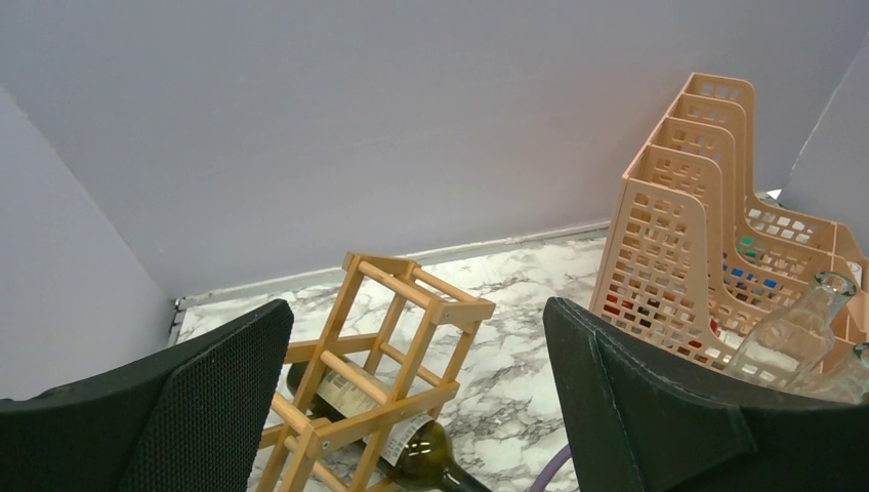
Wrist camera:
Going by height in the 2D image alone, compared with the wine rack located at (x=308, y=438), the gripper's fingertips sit higher.
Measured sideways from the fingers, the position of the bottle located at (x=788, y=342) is 0.33 m right.
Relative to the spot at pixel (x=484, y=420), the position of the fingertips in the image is higher.
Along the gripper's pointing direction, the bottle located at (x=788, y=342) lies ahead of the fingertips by 0.11 m.
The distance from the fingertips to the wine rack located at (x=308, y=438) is 0.23 m.
